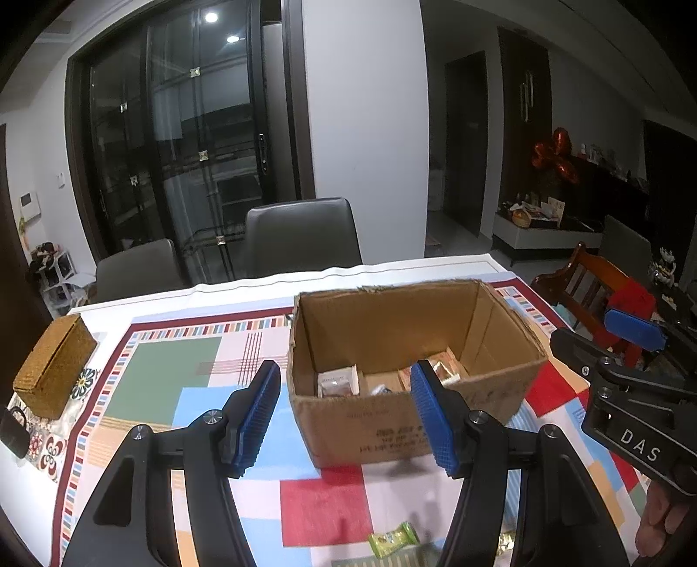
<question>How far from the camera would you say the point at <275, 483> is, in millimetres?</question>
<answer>246 millimetres.</answer>
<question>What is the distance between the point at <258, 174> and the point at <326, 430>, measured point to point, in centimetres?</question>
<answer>134.3 centimetres.</answer>
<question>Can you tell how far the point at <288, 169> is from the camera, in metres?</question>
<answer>1.245 metres.</answer>
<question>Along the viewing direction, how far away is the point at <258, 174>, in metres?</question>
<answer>1.235 metres.</answer>
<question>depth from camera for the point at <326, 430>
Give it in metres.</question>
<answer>0.203 metres.</answer>
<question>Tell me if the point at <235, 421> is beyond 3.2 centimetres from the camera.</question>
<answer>Yes.</answer>
